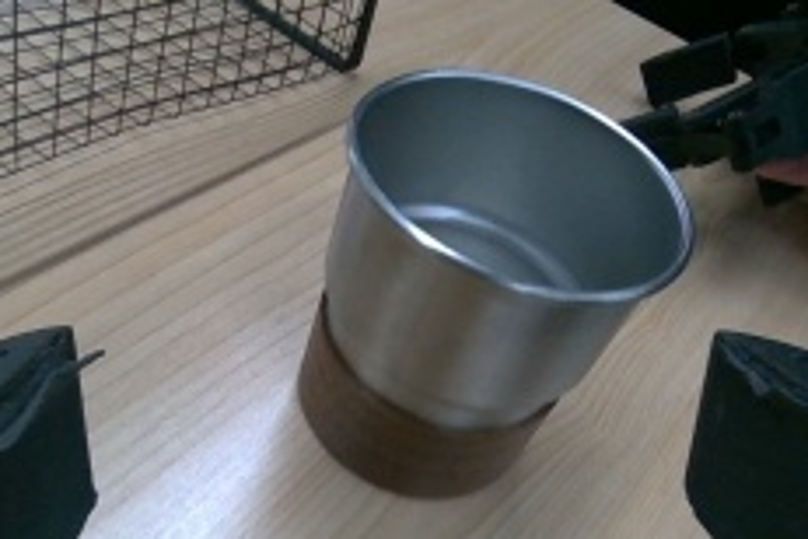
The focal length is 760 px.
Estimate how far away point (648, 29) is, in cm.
44.6
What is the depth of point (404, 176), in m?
0.205
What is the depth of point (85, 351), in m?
0.216
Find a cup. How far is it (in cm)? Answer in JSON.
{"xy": [494, 278], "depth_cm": 14.4}
